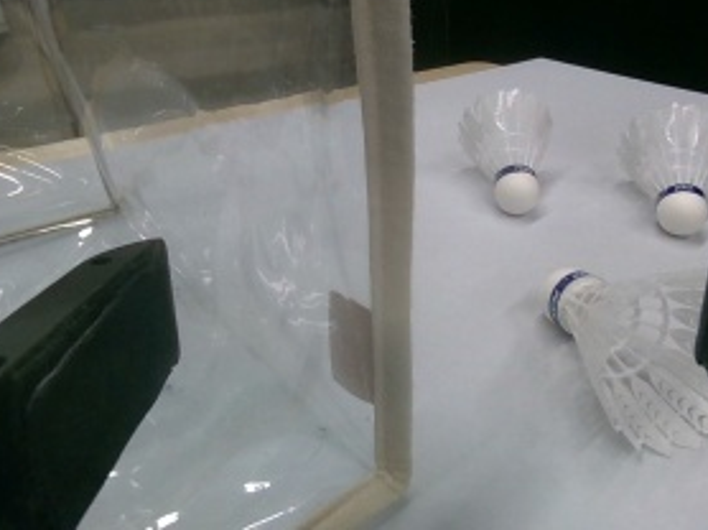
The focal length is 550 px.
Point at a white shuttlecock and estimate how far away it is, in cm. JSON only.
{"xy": [505, 128], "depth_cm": 34.2}
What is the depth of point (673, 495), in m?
0.17
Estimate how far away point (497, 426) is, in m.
0.19
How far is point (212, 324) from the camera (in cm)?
23.1
